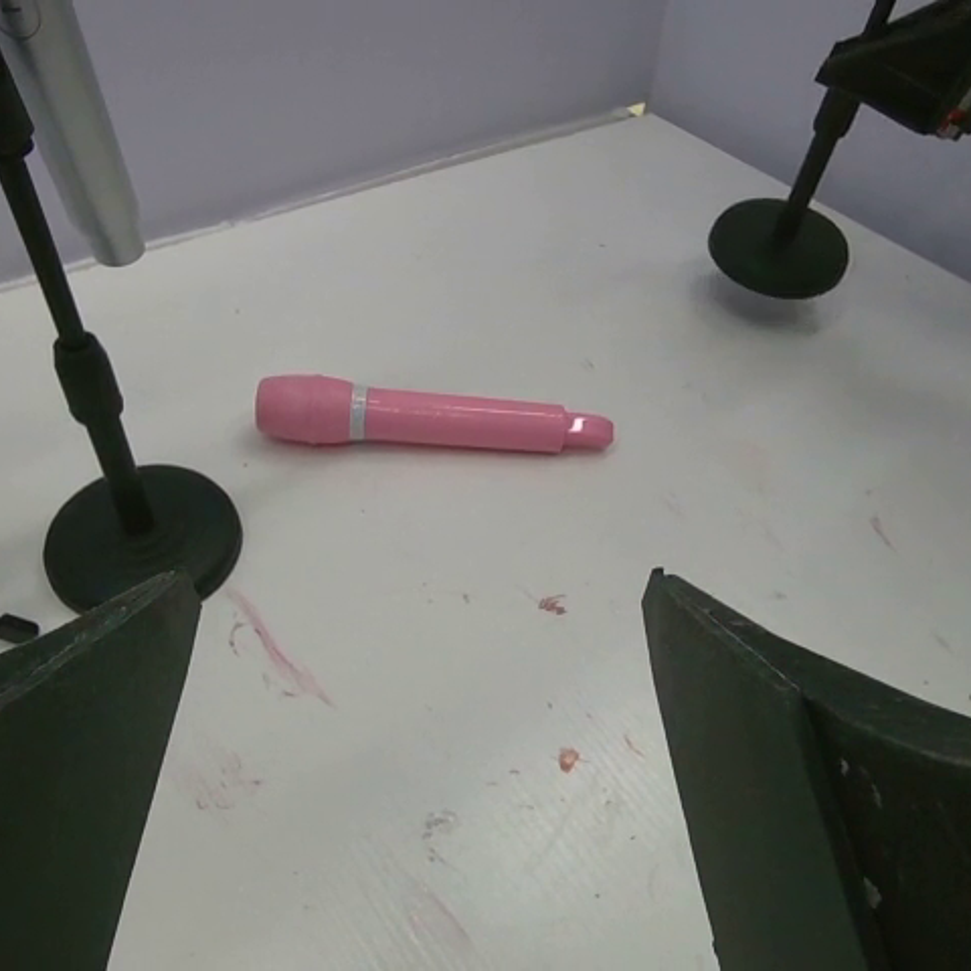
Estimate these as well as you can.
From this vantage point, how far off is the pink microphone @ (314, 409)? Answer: 50.3 cm
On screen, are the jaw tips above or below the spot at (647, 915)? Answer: Above
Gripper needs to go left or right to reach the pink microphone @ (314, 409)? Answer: Left
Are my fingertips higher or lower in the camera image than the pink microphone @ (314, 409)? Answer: Lower
